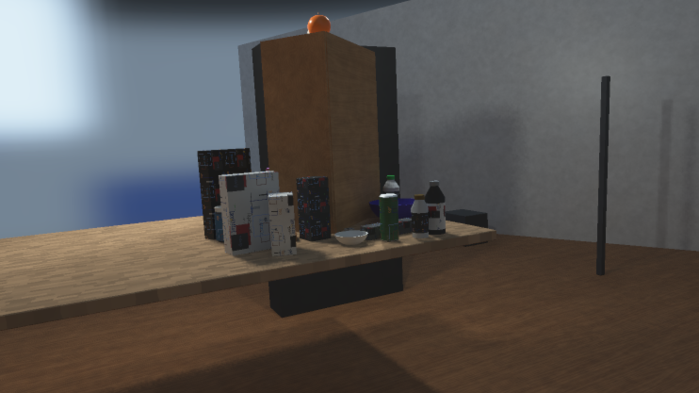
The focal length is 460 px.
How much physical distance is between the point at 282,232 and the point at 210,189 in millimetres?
373

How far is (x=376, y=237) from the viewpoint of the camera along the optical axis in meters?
1.376

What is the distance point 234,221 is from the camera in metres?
1.239

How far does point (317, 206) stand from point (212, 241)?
36.1 cm

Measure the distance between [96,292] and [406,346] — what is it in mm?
1668

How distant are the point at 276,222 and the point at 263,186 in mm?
130

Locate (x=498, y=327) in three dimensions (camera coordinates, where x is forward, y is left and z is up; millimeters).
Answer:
(2500, -796, -701)

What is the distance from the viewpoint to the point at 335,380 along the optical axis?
2003mm

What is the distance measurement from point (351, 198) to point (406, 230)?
0.256m

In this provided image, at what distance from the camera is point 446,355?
2.197 metres

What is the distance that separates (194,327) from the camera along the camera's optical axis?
8.680 ft

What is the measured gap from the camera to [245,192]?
125.2cm

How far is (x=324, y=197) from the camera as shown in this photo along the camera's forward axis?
139.6 centimetres

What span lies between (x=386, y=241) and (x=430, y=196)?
0.198 m

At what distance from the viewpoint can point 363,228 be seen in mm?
1382

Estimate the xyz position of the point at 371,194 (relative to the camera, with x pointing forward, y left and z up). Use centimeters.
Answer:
(178.6, -8.4, 0.7)

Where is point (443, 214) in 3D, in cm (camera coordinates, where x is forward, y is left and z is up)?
(140.4, -28.1, -5.4)

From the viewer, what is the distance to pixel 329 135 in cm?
145.1
